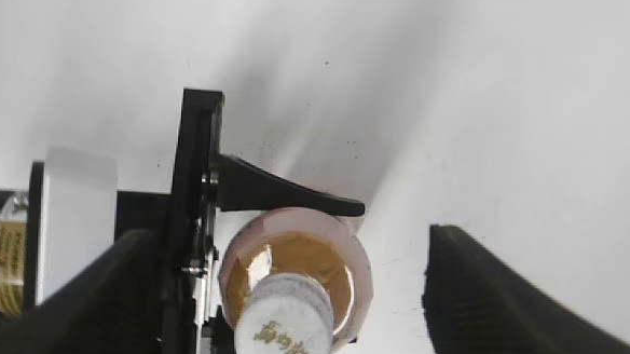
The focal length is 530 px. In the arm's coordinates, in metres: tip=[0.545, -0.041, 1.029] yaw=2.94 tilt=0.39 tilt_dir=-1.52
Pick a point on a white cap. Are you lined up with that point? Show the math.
White cap: at (285, 327)
Where the gripper would land: (314, 197)
Error right in the image ≈ -0.005 m
Error up in the image ≈ -0.026 m
Image right, in the arm's axes = (cos(yaw), sin(yaw)) = (cos(2.94), sin(2.94)) = (-0.980, 0.200)
Image up, in the arm's axes = (-sin(yaw), cos(yaw)) = (-0.200, -0.980)
Move = error right * image right + error up * image up = -0.005 * (-0.980, 0.200) + (-0.026) * (-0.200, -0.980) = (0.010, 0.024) m
Target = tip + move = (0.545, -0.041) + (0.010, 0.024) = (0.555, -0.017) m
Distance to move = sqrt(0.010^2 + 0.024^2) = 0.026 m
Lined up (within 0.02 m)? 0.026 >= 0.02, so no
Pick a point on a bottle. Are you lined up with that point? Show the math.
Bottle: at (323, 302)
Where the gripper would land: (314, 197)
Error right in the image ≈ 0.006 m
Error up in the image ≈ -0.021 m
Image right, in the arm's axes = (cos(yaw), sin(yaw)) = (cos(2.94), sin(2.94)) = (-0.980, 0.200)
Image up, in the arm's axes = (-sin(yaw), cos(yaw)) = (-0.200, -0.980)
Move = error right * image right + error up * image up = 0.006 * (-0.980, 0.200) + (-0.021) * (-0.200, -0.980) = (-0.002, 0.022) m
Target = tip + move = (0.545, -0.041) + (-0.002, 0.022) = (0.543, -0.019) m
Distance to move = sqrt((-0.002)^2 + 0.022^2) = 0.022 m
Lined up (within 0.02 m)? 0.022 >= 0.02, so no
